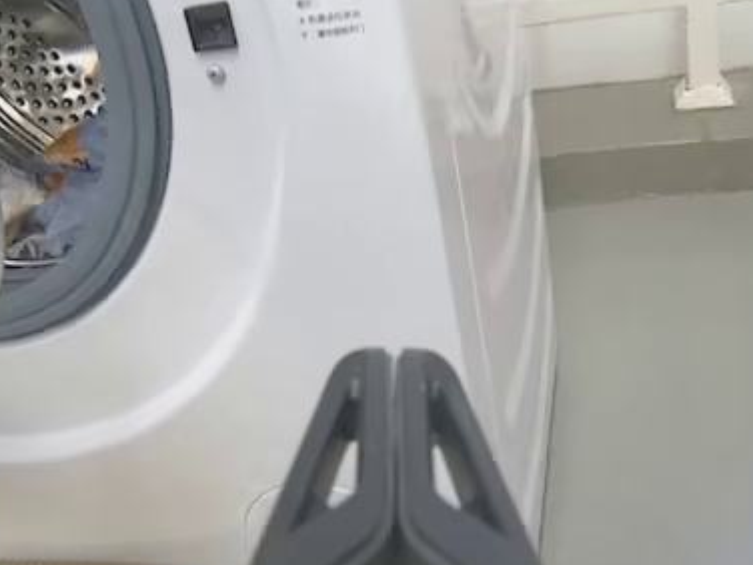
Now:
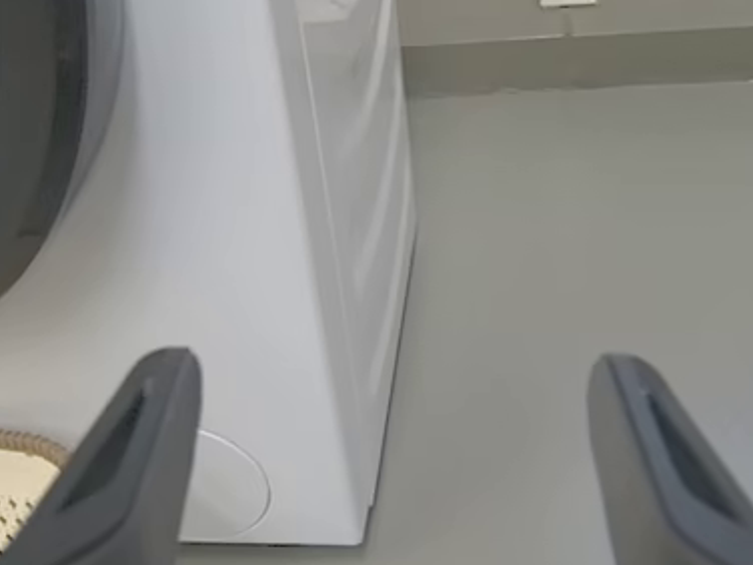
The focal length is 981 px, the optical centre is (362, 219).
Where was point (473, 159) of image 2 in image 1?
[613, 270]
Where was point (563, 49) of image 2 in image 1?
[703, 152]
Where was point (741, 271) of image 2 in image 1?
out of view
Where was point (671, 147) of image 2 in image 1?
out of view
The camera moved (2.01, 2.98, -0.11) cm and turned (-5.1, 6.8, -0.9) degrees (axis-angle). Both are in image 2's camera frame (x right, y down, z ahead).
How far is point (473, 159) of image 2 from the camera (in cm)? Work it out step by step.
Match in image 1: (613, 270)
Lens distortion: small
Corrected for the turn = (613, 270) rotated by (5.1, -6.8, 0.9) degrees = (492, 185)
Disparity in y = 185 - 159 = 26 px
Pixels from centre = 185 - 219 = -34 px
Depth = (focal length * move down - pixels from centre * move ahead) / disparity = (981 * 2.98 - (-34) * (-0.11)) / 26 = (2923.38 - 3.74) / 26 = 2919.64 / 26 = 112.3 cm
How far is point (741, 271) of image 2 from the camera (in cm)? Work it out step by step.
Match in image 1: out of view, so can't triangulate
Depth: about 87.3 cm
